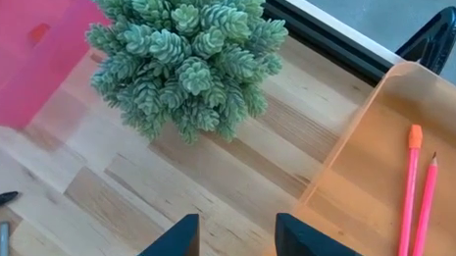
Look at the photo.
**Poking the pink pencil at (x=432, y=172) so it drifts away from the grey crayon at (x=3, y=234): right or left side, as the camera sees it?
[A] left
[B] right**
[A] left

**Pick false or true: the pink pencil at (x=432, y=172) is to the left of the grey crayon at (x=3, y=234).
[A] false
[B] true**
[A] false

